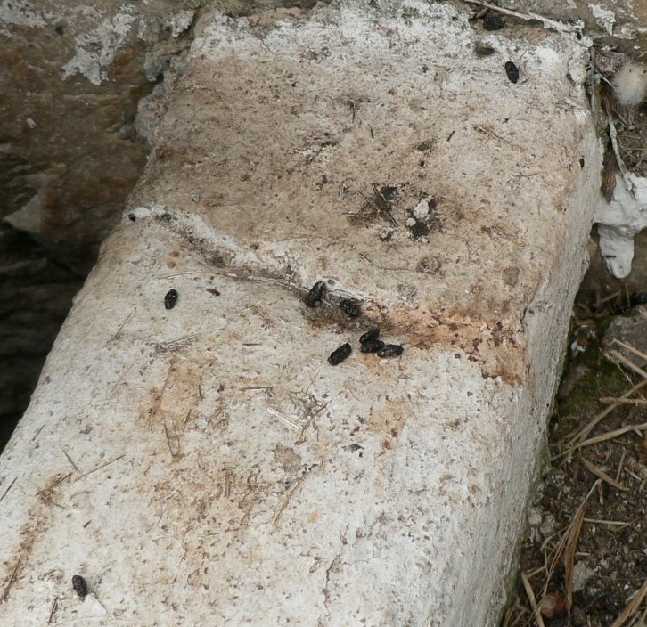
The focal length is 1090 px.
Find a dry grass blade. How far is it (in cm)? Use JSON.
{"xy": [569, 547], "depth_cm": 46.9}
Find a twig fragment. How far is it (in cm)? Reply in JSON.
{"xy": [601, 474], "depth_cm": 48.3}
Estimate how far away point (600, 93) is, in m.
0.46
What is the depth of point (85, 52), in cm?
48.5
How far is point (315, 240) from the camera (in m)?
0.41
